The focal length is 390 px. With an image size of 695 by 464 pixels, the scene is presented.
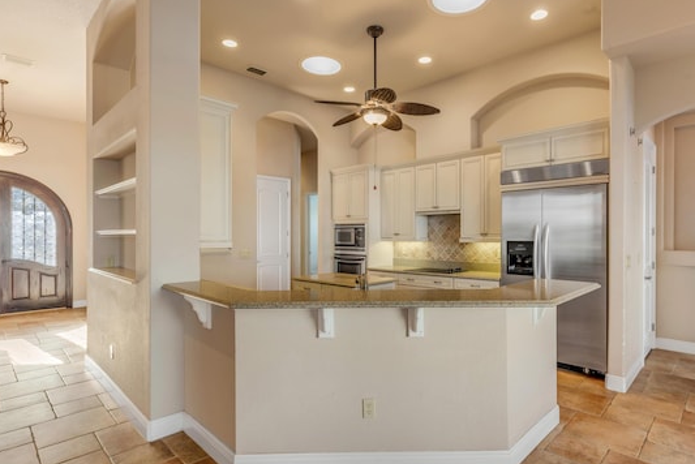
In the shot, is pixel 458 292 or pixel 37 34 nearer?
pixel 458 292

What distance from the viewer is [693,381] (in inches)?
133

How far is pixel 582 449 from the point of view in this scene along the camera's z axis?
7.73 feet

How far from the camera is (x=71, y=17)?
3943 mm

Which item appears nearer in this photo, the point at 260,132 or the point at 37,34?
the point at 37,34

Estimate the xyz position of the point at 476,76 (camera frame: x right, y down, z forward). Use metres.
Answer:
(1.67, -2.00, 4.90)

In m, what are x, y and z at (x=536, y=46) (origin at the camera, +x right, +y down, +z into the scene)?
(2.12, -2.08, 4.23)

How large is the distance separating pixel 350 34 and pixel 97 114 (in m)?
2.68

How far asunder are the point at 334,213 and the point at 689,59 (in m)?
4.53

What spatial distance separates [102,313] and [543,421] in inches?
146

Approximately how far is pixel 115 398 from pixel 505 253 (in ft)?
12.6

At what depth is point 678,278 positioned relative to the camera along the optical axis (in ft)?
13.9

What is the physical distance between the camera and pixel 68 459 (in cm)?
248

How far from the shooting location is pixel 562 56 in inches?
162

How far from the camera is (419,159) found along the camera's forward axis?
17.4 ft

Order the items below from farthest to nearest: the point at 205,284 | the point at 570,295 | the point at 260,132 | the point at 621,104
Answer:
the point at 260,132 → the point at 621,104 → the point at 205,284 → the point at 570,295

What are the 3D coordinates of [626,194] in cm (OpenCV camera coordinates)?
(242, -32, 322)

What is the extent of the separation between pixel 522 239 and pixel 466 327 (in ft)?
7.13

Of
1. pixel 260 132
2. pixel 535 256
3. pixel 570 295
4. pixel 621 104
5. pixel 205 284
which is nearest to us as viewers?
pixel 570 295

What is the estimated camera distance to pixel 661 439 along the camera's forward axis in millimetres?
2448

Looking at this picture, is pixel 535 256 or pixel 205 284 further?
pixel 535 256

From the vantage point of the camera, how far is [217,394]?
2399 millimetres

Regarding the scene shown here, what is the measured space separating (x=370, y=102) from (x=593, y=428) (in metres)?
3.19
